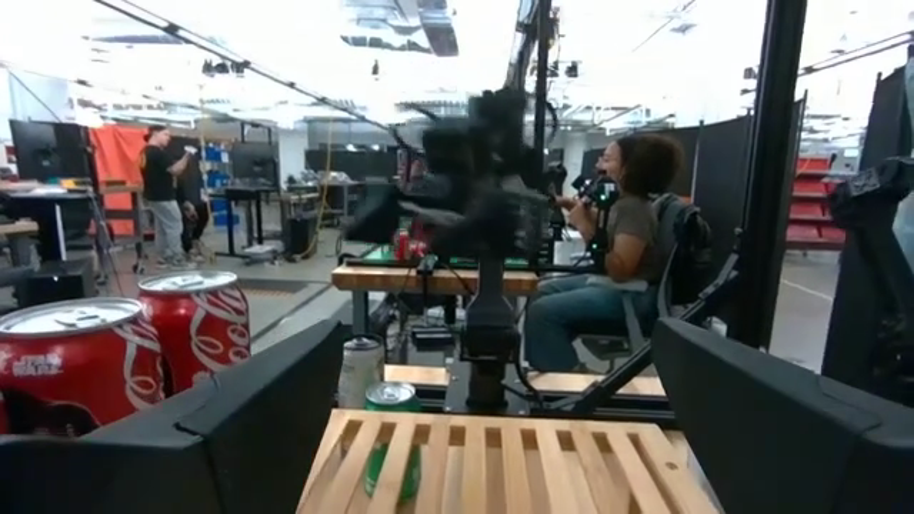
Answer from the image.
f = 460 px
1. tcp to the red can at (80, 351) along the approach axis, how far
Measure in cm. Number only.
7.6
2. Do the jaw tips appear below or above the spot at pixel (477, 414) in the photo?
above
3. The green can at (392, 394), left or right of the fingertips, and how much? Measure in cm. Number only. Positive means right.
-8.7
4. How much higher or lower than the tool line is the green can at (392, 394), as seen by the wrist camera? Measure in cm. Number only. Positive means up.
-26.0
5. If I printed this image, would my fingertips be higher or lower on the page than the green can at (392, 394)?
higher
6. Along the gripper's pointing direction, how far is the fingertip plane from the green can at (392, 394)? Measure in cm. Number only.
33.6
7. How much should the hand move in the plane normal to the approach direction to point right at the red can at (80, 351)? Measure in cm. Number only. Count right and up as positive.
(-17.5, -5.0)
